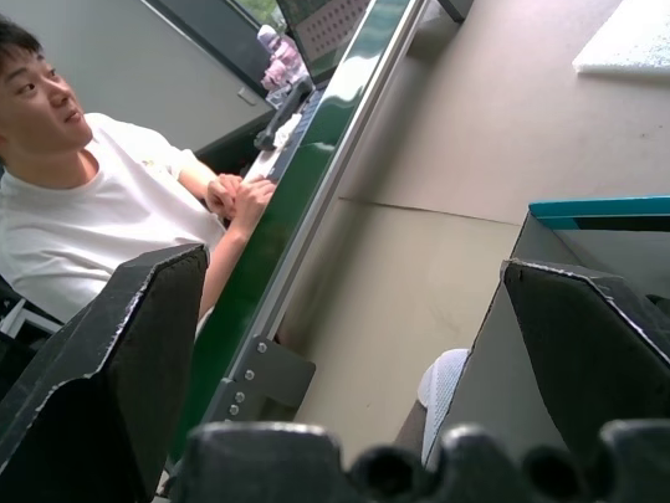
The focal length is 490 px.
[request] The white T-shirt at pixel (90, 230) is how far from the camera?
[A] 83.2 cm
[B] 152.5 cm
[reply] A
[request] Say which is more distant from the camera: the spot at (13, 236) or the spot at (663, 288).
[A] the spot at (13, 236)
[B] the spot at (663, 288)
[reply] A
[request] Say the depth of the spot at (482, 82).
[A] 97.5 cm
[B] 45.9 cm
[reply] B
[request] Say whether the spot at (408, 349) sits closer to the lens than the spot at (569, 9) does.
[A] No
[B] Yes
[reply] B
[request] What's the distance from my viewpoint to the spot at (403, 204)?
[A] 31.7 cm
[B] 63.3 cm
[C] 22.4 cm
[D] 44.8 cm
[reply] D
